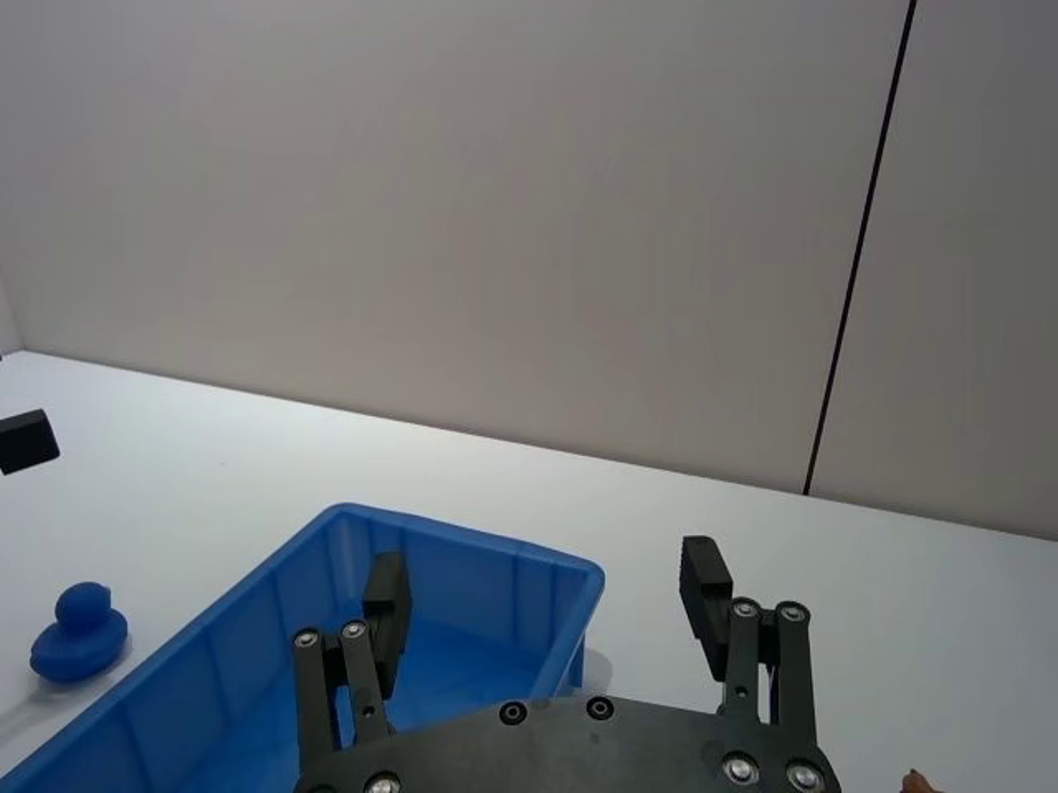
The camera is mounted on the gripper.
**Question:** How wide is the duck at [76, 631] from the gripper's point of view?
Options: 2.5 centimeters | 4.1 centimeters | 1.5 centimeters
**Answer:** 4.1 centimeters

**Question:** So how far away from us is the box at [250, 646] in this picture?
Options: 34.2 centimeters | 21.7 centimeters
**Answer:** 34.2 centimeters

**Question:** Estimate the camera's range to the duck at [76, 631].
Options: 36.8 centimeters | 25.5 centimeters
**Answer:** 36.8 centimeters

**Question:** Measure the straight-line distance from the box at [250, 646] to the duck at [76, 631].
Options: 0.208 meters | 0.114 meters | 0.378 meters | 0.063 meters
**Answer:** 0.114 meters

